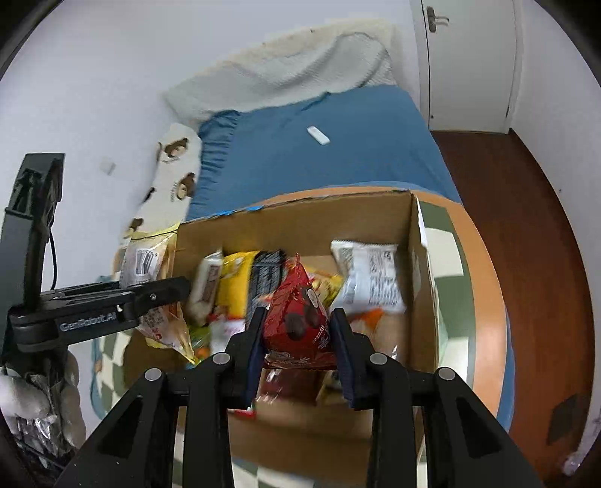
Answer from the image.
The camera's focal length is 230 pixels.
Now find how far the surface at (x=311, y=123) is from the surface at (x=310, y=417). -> approximately 1195 mm
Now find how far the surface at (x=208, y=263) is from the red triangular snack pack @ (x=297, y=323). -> approximately 265 mm
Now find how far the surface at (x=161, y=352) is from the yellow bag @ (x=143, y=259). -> approximately 205 mm
